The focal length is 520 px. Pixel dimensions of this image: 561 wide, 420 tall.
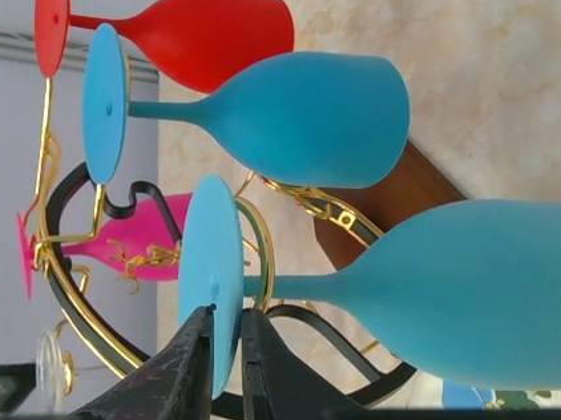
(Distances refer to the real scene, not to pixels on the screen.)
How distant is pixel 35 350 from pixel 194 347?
874mm

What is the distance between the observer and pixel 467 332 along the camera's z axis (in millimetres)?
190

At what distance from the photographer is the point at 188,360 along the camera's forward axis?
0.097 metres

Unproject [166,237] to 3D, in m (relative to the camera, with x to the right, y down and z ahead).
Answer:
(-0.078, 0.019, 0.353)

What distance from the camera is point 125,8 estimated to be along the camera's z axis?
76.1 centimetres

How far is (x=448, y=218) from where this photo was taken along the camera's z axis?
20.5 cm

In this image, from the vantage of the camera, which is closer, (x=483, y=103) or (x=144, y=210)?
(x=144, y=210)

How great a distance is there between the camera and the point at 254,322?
0.403 ft

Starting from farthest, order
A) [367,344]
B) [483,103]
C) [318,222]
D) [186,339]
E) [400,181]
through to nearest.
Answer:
[318,222] → [367,344] → [400,181] → [483,103] → [186,339]

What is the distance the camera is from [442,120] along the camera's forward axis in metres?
0.427

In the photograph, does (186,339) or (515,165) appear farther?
(515,165)

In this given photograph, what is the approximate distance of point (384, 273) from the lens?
0.191 meters

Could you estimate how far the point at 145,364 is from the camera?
94 millimetres

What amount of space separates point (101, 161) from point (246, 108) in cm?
8.2

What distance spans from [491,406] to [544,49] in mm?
235

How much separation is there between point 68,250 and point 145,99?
0.685 metres

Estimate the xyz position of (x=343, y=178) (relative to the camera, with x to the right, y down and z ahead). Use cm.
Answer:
(3.6, -1.8, 30.9)

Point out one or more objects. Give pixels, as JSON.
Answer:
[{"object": "blue wine glass", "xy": [508, 298]}]
